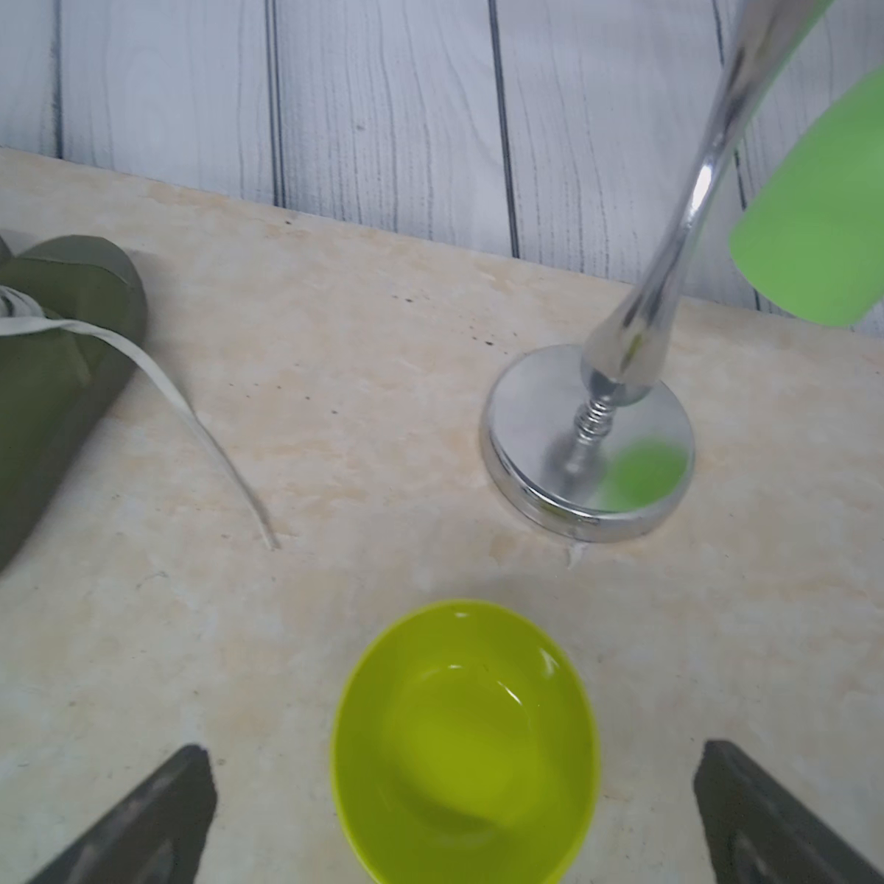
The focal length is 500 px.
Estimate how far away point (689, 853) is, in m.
0.233
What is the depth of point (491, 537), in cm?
30.7
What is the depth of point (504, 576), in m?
0.295
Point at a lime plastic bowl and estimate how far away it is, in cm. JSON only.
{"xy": [463, 711], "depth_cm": 24.7}
